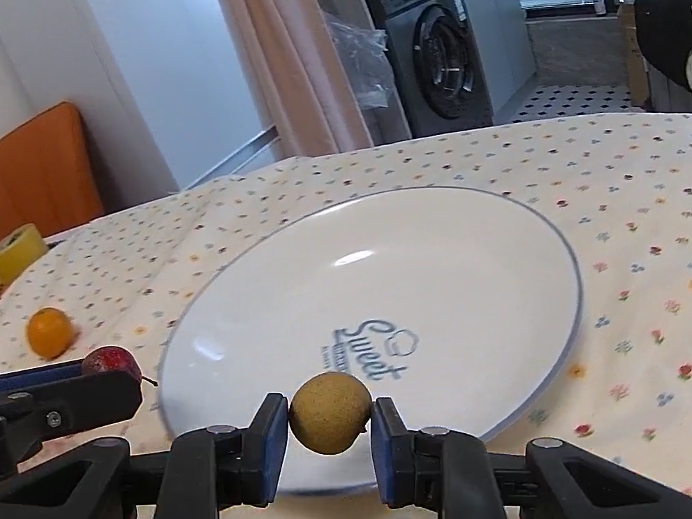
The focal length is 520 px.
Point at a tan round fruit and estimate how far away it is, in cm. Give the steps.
Pixel: (331, 406)
Edge pixels: (310, 449), (348, 374)
Size in the image = √((348 − 310)² + (449 − 374)²) = 84 px
Actual size ≈ 2.3 cm
Distance = focal length × actual size ÷ size in the image = 520 × 2.3 ÷ 84 = 14.2 cm
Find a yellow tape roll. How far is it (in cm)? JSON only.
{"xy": [24, 245], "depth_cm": 56.2}
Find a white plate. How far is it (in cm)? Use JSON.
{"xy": [443, 295], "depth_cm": 26.9}
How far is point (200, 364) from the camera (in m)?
0.263
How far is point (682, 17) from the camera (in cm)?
74.0
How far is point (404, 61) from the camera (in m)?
1.577
